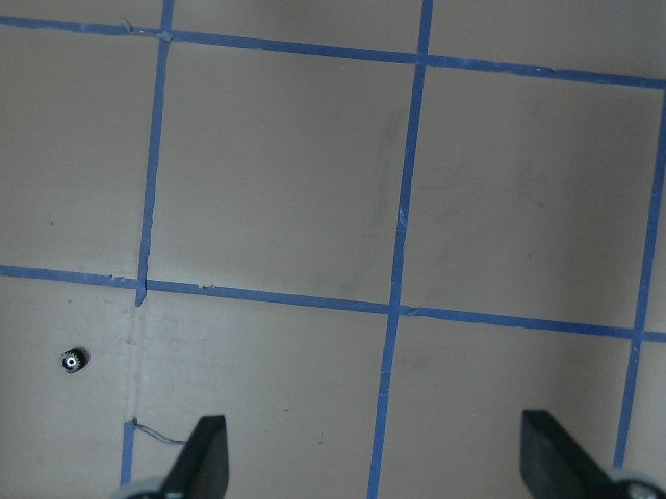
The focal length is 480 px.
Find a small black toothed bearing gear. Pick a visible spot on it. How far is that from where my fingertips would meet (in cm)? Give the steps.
Where the fingertips would meet: at (370, 423), depth ≈ 16.0 cm
Small black toothed bearing gear: at (75, 359), depth ≈ 47.0 cm
Forward = object depth - fingertip depth = 47.0 - 16.0 = 31.0 cm
Right of the fingertips ≈ -26.4 cm
Down from the fingertips ≈ 4.9 cm
Total distance = √(forward² + right² + down²) = √(31.0² + (-26.4)² + 4.9²) = 41.0 cm
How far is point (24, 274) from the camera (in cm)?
47.2
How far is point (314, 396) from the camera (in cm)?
47.6
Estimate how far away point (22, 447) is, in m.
0.48
